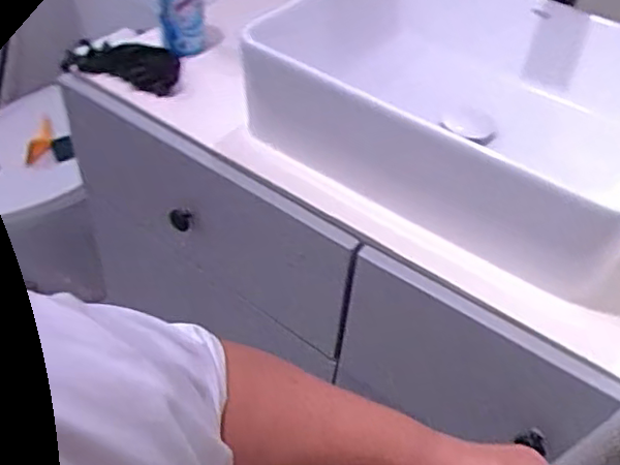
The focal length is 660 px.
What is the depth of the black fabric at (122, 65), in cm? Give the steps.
Endpoints: (66, 51), (178, 80)
Real span ≈ 16.8 cm
Span in pixels = √((178 - 66)² + (80 - 51)²) = 116 px
Distance = focal length × real span / span in pixels = 660 × 16.8 / 116 = 95.6 cm
